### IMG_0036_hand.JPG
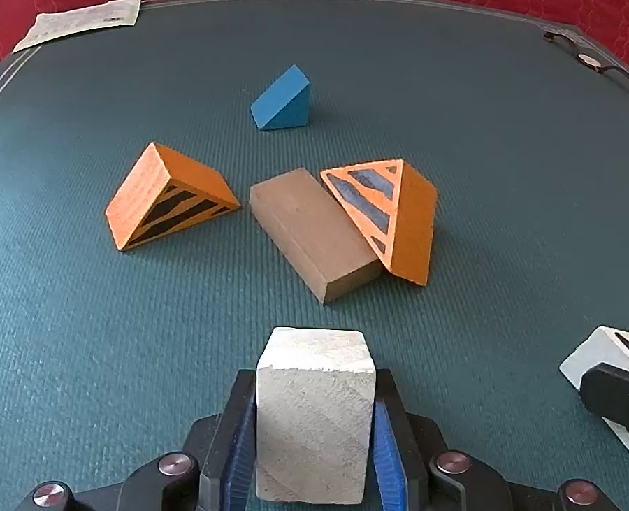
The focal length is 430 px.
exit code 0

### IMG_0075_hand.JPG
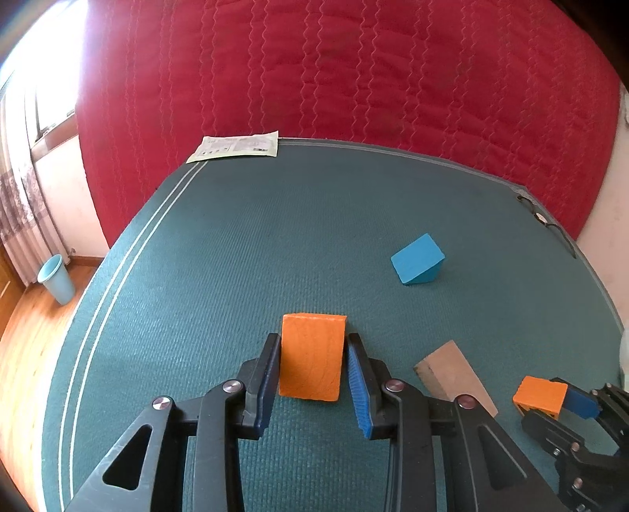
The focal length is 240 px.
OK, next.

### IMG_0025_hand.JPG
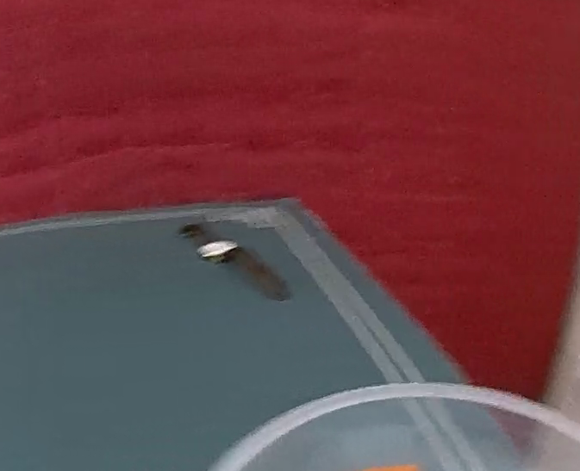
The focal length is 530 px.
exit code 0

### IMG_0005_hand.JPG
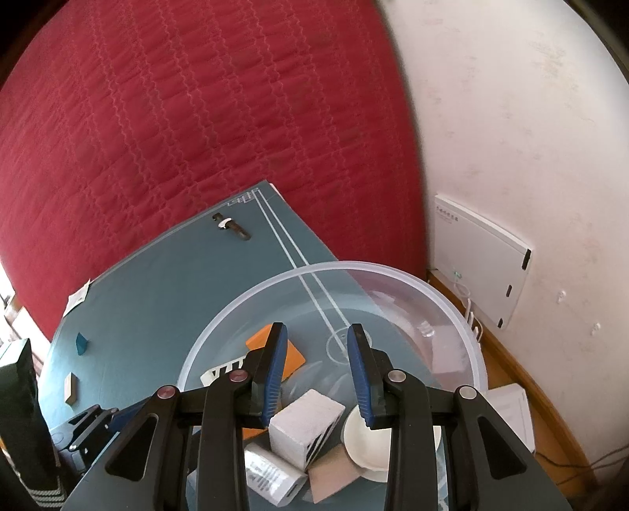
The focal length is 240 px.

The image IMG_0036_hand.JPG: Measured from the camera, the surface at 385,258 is 15 centimetres away.
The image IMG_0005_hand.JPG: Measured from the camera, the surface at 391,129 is 63 centimetres away.
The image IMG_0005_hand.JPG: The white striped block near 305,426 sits 12 centimetres from the camera.
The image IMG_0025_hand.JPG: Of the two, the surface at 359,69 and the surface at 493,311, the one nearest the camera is the surface at 359,69.
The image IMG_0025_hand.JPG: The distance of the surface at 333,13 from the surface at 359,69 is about 8 centimetres.
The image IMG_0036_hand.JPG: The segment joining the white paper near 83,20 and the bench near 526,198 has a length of 47 centimetres.
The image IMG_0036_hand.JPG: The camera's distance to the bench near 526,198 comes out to 21 centimetres.
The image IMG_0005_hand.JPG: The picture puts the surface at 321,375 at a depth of 18 centimetres.
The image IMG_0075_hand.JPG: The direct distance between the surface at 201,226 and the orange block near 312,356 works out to 17 centimetres.
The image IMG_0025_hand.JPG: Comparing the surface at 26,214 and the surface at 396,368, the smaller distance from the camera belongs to the surface at 396,368.
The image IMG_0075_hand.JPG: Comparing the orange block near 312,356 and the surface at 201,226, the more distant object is the surface at 201,226.
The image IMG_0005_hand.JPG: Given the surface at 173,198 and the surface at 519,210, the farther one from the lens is the surface at 173,198.
